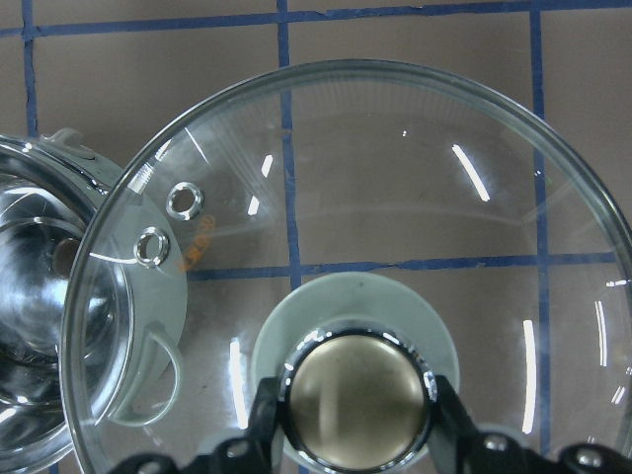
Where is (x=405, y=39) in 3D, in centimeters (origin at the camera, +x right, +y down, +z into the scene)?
(7.8, -18.1, 42.3)

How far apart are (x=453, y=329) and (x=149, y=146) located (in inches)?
13.21

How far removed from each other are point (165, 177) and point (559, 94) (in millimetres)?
378

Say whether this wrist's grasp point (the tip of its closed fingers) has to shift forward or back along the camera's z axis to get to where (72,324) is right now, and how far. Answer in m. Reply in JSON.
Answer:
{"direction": "forward", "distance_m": 0.036}

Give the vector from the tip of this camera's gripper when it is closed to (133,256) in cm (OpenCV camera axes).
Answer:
(-10.3, -4.9, 6.5)

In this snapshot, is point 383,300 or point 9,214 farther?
point 9,214

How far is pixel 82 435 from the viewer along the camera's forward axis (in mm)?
191

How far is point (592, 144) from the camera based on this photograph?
0.42 m

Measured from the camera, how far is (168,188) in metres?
0.21

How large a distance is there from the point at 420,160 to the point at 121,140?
0.28m

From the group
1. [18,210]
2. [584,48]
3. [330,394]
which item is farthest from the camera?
[584,48]

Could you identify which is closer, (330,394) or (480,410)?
(330,394)

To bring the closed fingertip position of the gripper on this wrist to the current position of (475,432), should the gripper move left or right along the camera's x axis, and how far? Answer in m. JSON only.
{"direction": "right", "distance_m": 0.029}

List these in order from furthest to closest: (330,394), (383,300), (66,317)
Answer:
(66,317)
(383,300)
(330,394)

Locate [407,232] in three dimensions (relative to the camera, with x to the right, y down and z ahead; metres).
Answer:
(0.081, -0.002, 0.429)

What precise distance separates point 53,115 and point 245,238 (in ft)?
0.71

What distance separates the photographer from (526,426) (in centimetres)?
43.5

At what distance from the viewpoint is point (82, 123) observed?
16.92 inches

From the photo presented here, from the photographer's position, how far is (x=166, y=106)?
16.86 inches

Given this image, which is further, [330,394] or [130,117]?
[130,117]

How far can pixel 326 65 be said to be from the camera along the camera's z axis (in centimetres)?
18.4

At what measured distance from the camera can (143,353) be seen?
319 millimetres

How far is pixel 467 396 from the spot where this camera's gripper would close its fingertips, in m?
0.32

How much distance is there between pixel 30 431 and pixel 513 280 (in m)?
0.42

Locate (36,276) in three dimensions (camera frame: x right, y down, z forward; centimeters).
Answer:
(-24.5, 3.7, 39.1)

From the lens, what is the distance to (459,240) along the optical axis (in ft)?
1.41

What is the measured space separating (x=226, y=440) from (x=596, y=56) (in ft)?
1.54
